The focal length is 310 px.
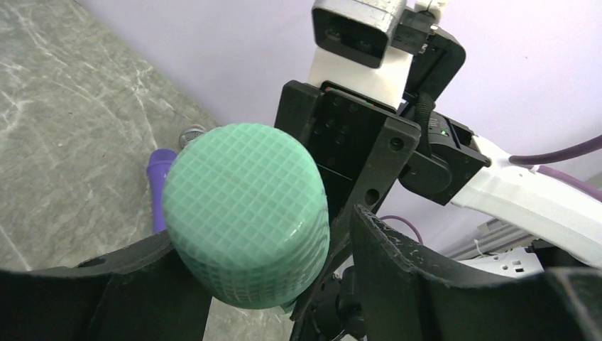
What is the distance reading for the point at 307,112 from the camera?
7.01 inches

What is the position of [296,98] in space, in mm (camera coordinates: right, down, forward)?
(-2, -43, 177)

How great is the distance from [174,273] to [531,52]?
61.9 cm

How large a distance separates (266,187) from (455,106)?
22.74 inches

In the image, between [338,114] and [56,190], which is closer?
[338,114]

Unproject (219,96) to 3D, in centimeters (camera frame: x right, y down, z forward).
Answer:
(-17.4, -16.4, 66.1)

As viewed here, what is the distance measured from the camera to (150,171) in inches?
17.83

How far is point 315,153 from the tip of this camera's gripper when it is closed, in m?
0.061

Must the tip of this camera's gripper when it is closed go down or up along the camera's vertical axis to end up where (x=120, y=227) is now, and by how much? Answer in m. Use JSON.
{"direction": "down", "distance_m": 0.056}

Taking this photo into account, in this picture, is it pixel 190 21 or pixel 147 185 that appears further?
pixel 190 21

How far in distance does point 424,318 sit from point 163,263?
65mm

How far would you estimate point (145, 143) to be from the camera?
508mm

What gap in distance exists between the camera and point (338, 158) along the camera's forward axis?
0.197m

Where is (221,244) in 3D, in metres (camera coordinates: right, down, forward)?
(-0.019, 0.017, 0.073)

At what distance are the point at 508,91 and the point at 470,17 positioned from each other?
0.148 m

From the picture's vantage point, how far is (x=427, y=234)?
28.88 inches

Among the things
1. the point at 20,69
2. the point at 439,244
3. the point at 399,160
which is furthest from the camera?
the point at 439,244

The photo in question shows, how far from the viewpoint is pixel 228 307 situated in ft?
1.435

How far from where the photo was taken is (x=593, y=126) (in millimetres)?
528

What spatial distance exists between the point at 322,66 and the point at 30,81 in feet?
1.579

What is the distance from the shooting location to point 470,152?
24.8 centimetres

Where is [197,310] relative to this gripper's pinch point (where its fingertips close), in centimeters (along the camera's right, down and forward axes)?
(-3.0, 3.1, -4.1)

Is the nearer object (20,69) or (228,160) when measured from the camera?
(228,160)

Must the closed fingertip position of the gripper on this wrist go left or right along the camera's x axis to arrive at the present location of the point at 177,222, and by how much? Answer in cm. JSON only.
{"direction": "left", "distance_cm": 2.4}

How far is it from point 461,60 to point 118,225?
1.421 ft

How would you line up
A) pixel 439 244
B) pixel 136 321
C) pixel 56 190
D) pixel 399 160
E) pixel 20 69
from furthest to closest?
pixel 439 244 > pixel 20 69 > pixel 56 190 > pixel 399 160 > pixel 136 321

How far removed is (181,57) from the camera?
637mm
